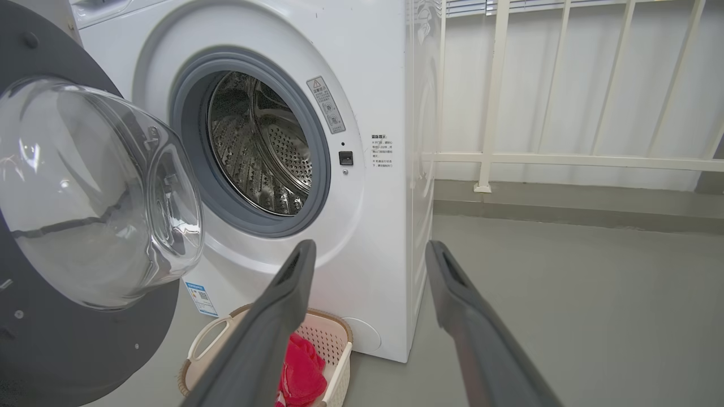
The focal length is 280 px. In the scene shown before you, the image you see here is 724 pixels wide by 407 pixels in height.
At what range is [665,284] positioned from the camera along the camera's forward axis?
0.796 meters

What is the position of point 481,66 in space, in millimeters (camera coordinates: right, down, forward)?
(531, -709, 1211)

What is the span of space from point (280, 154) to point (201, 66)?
436mm

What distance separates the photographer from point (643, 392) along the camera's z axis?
0.530 m

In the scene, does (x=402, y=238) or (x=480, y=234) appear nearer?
(x=402, y=238)

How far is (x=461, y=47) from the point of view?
1.206 meters

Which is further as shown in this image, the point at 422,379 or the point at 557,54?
the point at 557,54

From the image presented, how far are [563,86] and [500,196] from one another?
1.680 ft

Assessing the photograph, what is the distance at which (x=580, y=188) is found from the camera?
50.25 inches

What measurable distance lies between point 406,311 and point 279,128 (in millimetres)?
661

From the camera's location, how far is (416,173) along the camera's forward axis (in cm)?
48.0

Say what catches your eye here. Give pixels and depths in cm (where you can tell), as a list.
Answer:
- washing machine door [85, 197]
- white wall [633, 102]: 105.0 cm
- white washing machine [385, 85]: 36.6 cm
- grey skirting strip [565, 204]: 114.5 cm
- grey rubber ring [190, 141]
- white railing [565, 161]: 118.6 cm

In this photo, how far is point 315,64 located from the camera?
0.395 m

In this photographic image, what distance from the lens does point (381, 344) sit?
613mm

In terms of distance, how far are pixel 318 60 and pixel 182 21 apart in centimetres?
24.7

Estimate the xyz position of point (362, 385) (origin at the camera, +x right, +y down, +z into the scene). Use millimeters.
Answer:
(1, 350, 608)

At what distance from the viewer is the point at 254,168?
2.775ft

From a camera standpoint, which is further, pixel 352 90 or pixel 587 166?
pixel 587 166
